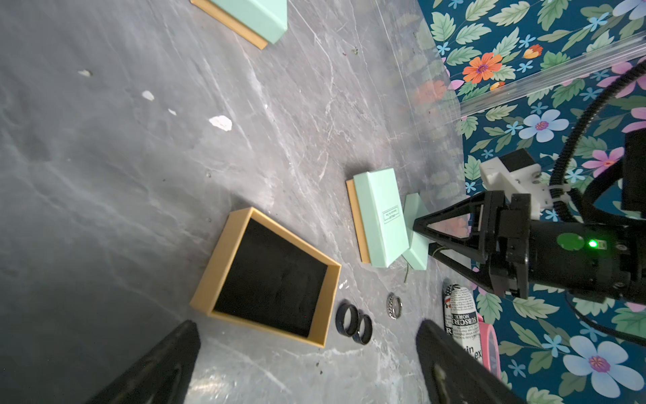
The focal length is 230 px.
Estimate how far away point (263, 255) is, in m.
0.13
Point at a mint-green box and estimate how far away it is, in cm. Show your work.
Position in the image: (375, 184)
Opposite edges: (373, 171), (392, 262)
Span in the image = √((392 - 373)² + (262 - 171)²) = 93 px
Physical span ≈ 7.7 cm
Depth = focal length · physical span / span in the image = 230 · 7.7 / 93 = 19.0 cm
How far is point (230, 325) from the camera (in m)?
0.12
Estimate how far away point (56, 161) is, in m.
0.09
